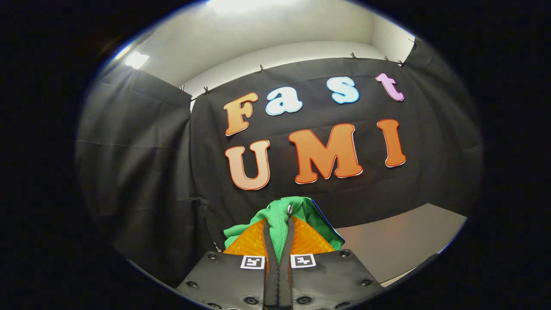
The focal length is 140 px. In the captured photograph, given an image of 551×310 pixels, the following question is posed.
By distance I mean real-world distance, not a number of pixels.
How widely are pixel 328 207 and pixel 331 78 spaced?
0.952 metres

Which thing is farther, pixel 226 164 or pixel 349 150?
pixel 226 164

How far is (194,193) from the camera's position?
80.3cm

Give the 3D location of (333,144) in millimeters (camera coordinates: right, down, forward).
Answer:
(292, -80, 704)

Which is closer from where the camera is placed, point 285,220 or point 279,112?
point 285,220

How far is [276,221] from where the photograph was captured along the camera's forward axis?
11.3 centimetres

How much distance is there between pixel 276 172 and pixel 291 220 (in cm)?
65.7

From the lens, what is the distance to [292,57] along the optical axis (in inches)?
41.02

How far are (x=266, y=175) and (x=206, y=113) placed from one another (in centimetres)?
74.9

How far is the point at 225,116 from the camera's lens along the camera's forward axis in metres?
0.925

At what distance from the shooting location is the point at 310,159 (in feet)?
2.396

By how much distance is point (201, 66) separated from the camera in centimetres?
128.2

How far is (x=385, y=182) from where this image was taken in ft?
1.964

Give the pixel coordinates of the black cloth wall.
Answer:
(142, 181)

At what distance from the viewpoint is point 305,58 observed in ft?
3.289

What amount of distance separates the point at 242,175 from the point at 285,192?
284mm

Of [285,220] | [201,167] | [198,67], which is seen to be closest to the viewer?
[285,220]

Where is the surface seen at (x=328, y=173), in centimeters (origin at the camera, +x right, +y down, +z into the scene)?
(25.6, 9.8, 69.5)
